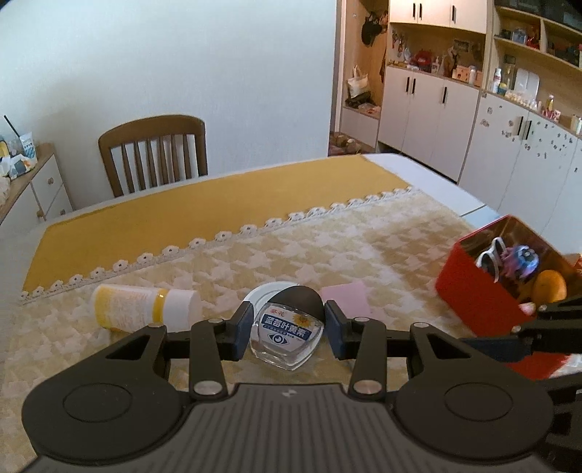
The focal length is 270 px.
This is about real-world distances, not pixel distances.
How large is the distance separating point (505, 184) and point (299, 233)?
1.923 m

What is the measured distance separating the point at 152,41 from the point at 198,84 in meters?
0.269

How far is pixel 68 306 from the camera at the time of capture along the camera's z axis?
0.773 feet

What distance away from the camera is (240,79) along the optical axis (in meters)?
0.963

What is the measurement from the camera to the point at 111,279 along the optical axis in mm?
274

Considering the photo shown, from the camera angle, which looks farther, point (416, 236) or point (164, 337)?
point (416, 236)

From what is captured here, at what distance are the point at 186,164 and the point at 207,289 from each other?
805mm

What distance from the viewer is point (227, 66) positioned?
2.964 ft

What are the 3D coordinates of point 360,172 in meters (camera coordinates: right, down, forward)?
(0.141, -0.137, 0.507)

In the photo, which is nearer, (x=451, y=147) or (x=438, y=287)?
(x=438, y=287)

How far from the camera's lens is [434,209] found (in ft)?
1.358

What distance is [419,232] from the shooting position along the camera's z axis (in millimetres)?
361

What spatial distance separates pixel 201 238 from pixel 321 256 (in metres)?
0.153

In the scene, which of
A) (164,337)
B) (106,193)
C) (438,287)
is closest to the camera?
(164,337)

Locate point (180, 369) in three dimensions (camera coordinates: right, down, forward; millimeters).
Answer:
(-91, 108, 201)

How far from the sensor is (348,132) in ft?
9.363

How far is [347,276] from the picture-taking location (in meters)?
0.294

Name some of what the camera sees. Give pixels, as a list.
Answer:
- small clear glass bottle [287,336]
